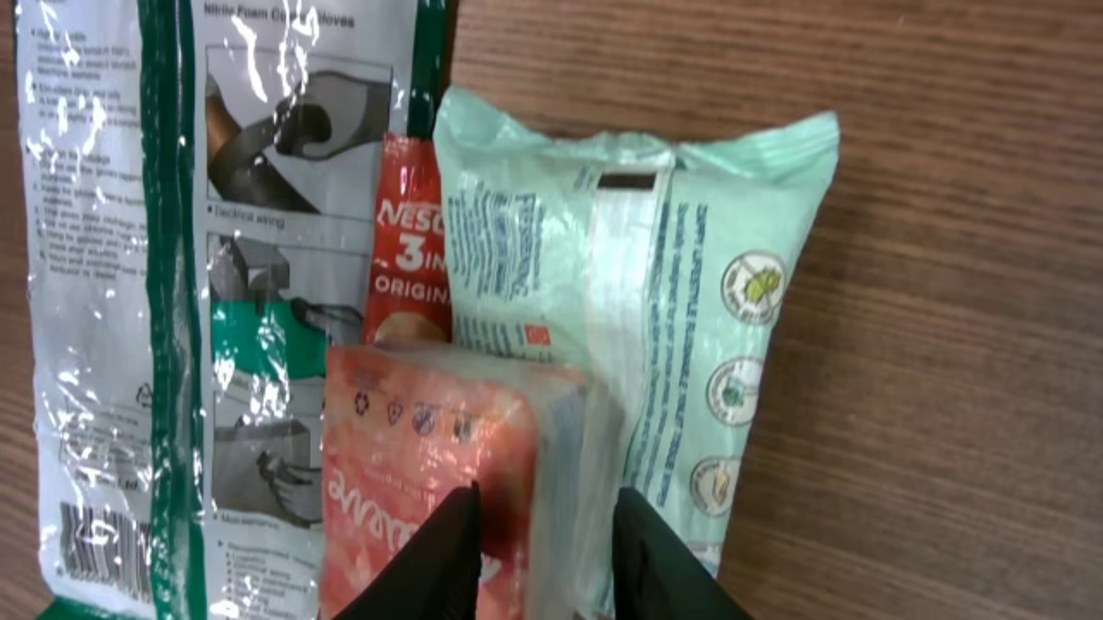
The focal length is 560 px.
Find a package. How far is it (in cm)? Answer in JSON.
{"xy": [626, 235], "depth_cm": 10.2}
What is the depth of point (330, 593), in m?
0.12
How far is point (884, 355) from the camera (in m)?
0.13
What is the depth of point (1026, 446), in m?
0.12
